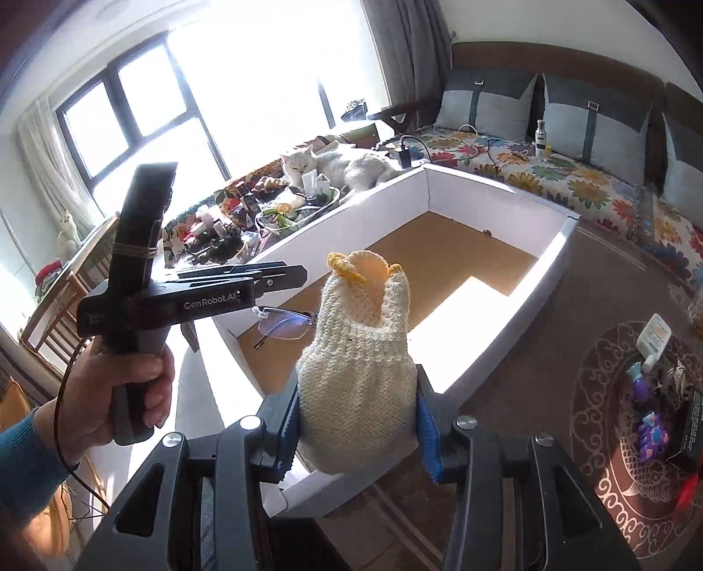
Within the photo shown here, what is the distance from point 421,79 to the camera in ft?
3.949

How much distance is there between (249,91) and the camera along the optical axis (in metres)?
2.052

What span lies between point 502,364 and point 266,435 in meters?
0.284

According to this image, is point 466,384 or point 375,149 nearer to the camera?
point 466,384

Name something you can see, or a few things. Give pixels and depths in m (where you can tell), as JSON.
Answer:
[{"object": "glasses", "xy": [281, 325]}, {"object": "tube", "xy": [655, 338]}, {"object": "cream knitted pouch", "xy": [356, 374], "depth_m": 0.097}]

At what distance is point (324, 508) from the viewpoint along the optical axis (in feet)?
0.611

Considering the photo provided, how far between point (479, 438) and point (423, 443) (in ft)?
0.077

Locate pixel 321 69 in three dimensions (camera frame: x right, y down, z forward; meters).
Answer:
(-0.400, -2.727, 2.288)

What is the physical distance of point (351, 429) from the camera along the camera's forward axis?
3.59 inches

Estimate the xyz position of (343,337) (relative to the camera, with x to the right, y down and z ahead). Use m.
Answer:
(-0.005, 0.014, 0.103)

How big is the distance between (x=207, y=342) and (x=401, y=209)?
0.394 metres

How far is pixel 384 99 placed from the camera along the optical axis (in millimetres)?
1364

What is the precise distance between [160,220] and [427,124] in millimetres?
1685

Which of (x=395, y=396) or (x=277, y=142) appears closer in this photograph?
(x=395, y=396)

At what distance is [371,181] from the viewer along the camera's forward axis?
80.3cm

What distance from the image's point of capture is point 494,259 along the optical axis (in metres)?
0.384

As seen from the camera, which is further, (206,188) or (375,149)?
(206,188)

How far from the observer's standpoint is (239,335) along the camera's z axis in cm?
40.5
